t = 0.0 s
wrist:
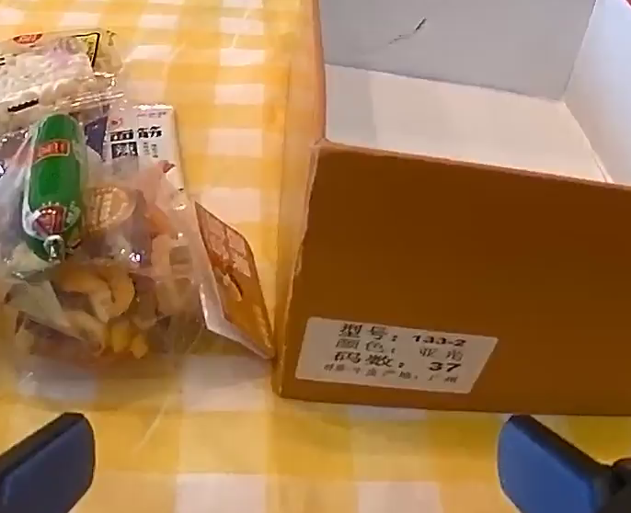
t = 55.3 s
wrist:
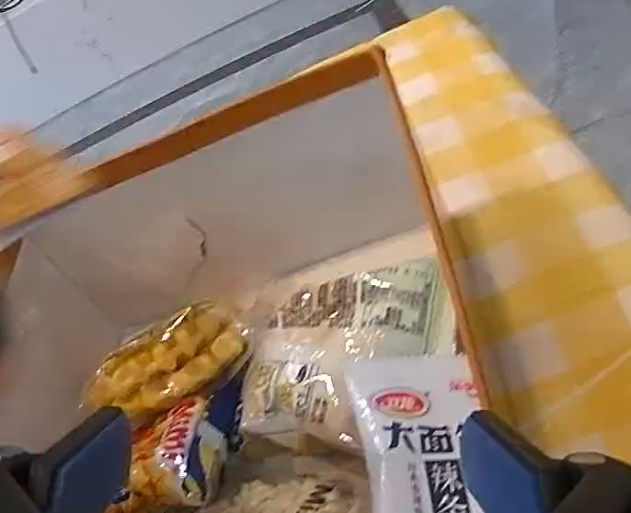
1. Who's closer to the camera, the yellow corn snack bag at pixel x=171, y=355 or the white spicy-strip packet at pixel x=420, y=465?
the white spicy-strip packet
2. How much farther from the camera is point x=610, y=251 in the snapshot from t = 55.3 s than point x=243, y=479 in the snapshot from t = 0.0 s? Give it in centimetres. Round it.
9 centimetres
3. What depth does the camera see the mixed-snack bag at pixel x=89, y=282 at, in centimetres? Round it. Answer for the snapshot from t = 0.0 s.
23 centimetres
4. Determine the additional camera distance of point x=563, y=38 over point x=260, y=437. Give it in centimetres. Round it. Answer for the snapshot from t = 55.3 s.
79 centimetres
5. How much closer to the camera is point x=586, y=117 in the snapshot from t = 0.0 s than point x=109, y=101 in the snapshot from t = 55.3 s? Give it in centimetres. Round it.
116 centimetres
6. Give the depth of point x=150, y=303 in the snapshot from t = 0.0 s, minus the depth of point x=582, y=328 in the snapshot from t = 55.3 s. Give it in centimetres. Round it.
-6 centimetres
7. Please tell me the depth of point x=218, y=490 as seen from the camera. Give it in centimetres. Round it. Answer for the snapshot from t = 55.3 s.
29 centimetres
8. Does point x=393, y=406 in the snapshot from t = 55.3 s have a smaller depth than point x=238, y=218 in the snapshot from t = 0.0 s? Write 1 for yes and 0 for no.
1
